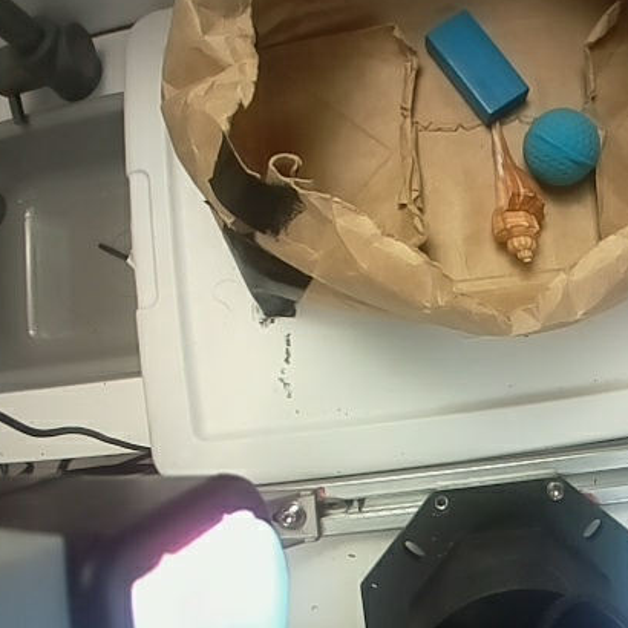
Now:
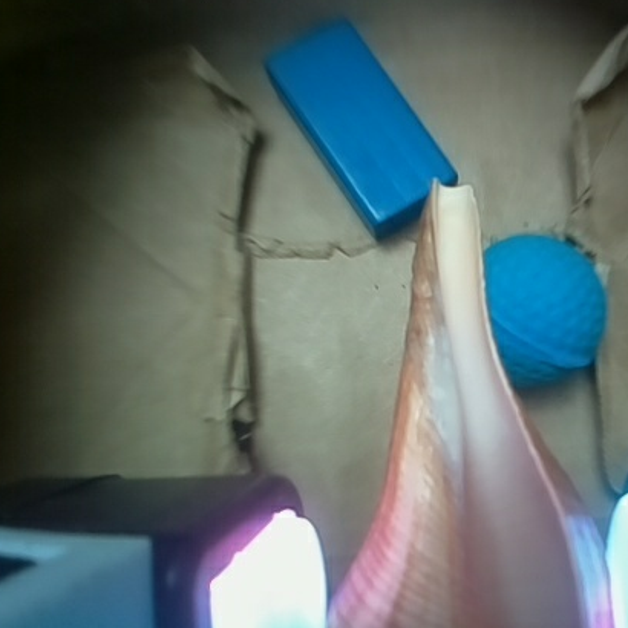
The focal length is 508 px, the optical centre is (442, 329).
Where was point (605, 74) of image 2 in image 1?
[601, 30]
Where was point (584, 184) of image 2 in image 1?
[591, 89]
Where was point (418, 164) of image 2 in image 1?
[508, 83]
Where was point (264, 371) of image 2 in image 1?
[425, 188]
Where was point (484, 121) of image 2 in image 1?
[538, 58]
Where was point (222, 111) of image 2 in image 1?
[402, 55]
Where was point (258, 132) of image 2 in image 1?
[419, 67]
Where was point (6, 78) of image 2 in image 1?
[279, 35]
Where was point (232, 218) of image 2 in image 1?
[408, 109]
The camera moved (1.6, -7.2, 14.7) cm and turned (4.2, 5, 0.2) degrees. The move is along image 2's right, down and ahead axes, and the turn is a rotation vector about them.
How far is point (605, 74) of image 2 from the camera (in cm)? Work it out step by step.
Same point in image 1: (601, 30)
Lens distortion: too large to triangulate
Depth ~ 13.8 cm
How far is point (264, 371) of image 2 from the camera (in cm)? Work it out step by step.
Same point in image 1: (425, 188)
Lens distortion: small
Corrected for the turn = (425, 188) rotated by (-4.2, -5, -0.2) degrees = (381, 227)
Shift in y = 227 - 371 = -144 px
Pixels from centre = 227 - 329 = -102 px
Depth = (focal length * move down - pixels from centre * move ahead) / shift = (508 * (-7.2) - (-102) * 14.7) / (-144) = (-3657.6 - (-1499.4)) / (-144) = -2158.2 / (-144) = 15.0 cm
